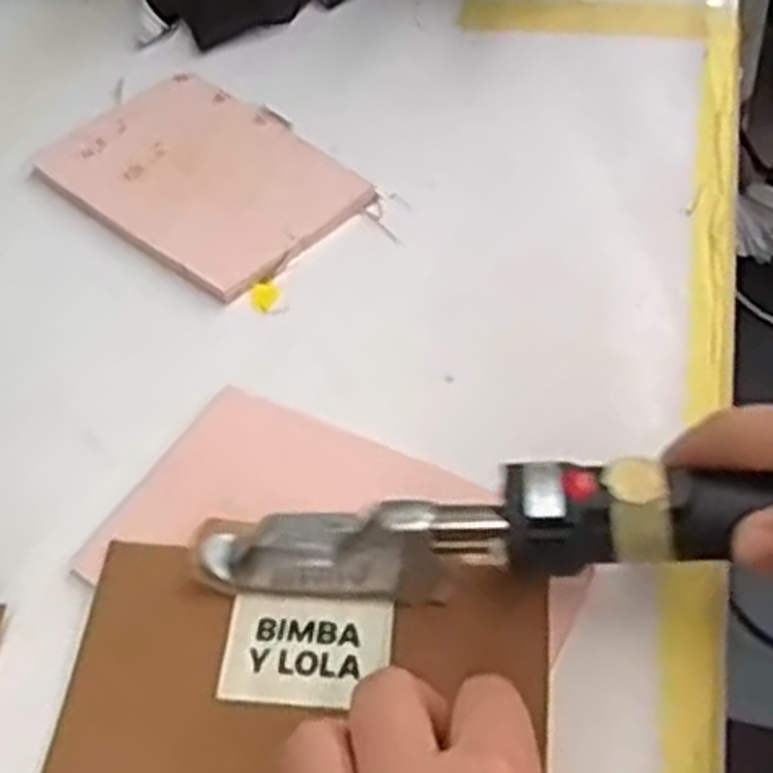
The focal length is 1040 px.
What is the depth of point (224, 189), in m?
0.572
